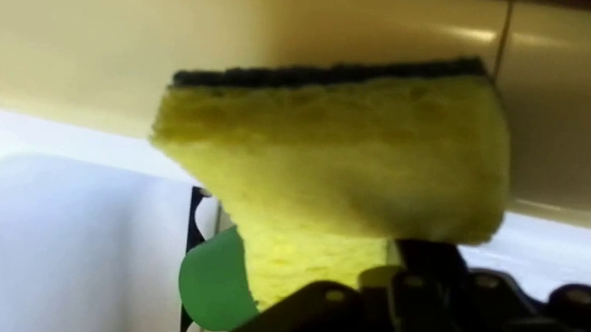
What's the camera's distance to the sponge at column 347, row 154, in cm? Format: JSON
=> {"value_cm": 14}
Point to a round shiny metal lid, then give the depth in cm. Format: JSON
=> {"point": null, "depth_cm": null}
